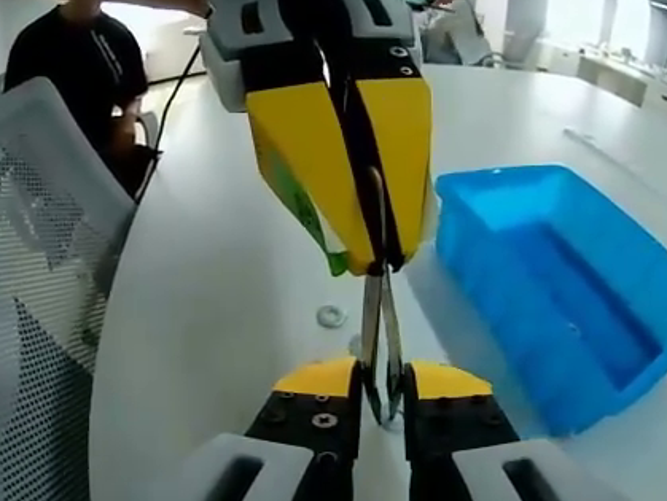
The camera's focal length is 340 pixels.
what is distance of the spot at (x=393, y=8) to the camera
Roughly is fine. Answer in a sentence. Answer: The distance between the lens and the spot at (x=393, y=8) is 0.10 m.
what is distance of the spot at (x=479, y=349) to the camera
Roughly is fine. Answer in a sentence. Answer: The distance between the lens and the spot at (x=479, y=349) is 0.16 m.
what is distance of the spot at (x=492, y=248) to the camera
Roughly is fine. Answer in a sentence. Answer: The distance between the lens and the spot at (x=492, y=248) is 0.16 m.
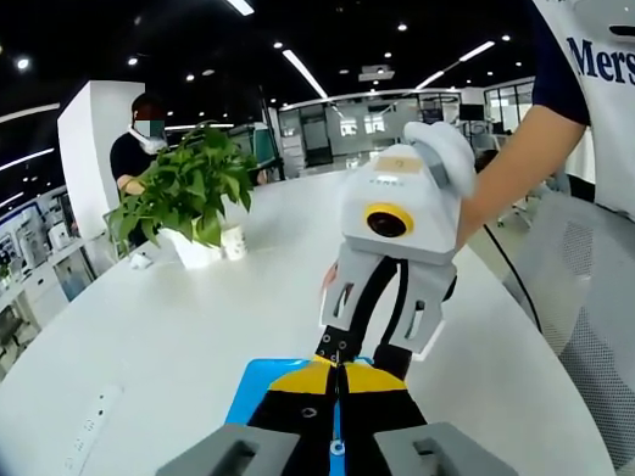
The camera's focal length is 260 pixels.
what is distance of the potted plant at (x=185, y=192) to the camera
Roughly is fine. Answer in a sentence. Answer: The distance between the lens and the potted plant at (x=185, y=192) is 0.50 m.
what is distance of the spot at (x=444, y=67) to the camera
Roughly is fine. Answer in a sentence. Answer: The distance between the lens and the spot at (x=444, y=67) is 3.98 m.
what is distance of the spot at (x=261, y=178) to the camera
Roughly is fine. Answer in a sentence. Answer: The distance between the lens and the spot at (x=261, y=178) is 2.06 m.
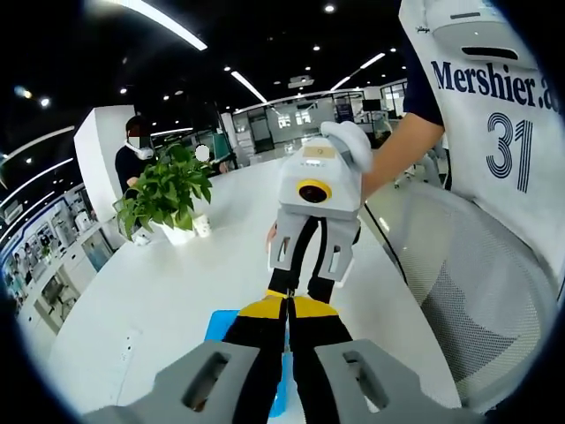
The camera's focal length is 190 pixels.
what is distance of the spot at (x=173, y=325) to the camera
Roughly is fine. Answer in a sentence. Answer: The distance between the lens and the spot at (x=173, y=325) is 0.29 m.
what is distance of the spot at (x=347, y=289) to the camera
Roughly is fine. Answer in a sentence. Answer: The distance between the lens and the spot at (x=347, y=289) is 0.31 m.
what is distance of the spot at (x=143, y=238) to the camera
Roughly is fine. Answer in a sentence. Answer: The distance between the lens and the spot at (x=143, y=238) is 0.68 m.
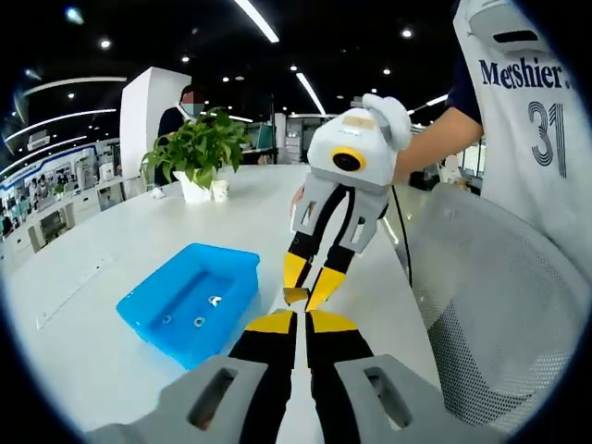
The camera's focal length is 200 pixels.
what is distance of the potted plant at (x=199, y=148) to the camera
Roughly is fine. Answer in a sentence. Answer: The distance between the lens and the potted plant at (x=199, y=148) is 0.49 m.
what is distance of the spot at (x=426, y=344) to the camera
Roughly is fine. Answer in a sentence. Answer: The distance between the lens and the spot at (x=426, y=344) is 0.16 m.
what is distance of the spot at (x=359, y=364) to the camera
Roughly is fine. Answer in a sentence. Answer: The distance between the lens and the spot at (x=359, y=364) is 0.05 m.
